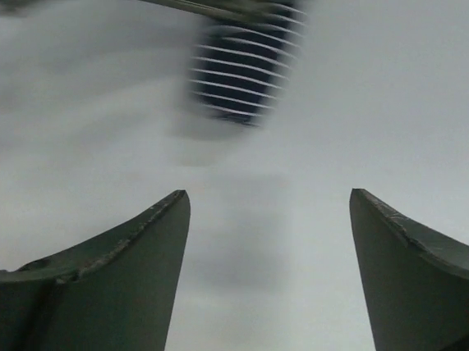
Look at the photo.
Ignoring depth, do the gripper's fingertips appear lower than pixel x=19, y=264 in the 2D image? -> no
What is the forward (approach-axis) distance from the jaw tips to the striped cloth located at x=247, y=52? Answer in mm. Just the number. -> 99
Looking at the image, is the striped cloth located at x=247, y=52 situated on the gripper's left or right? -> left
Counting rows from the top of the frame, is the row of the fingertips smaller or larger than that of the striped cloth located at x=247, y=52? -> larger
